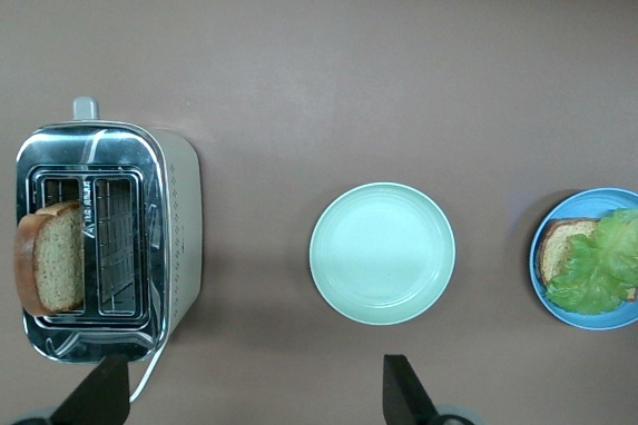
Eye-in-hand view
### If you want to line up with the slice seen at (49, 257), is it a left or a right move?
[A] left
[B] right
[A]

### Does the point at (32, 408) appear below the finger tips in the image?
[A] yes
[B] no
[A]

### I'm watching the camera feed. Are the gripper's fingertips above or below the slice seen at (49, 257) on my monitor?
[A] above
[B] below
[B]

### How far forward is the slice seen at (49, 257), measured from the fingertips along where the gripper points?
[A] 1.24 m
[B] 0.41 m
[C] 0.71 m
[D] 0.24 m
[D]

